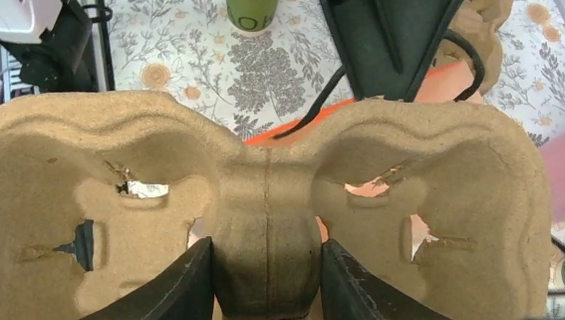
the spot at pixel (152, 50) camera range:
607 millimetres
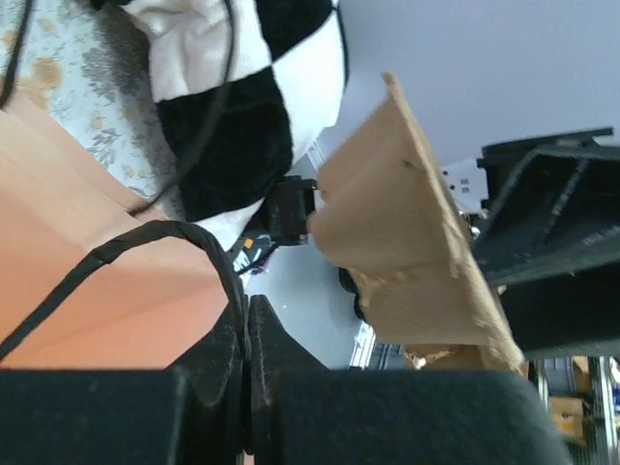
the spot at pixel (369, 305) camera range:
172 millimetres
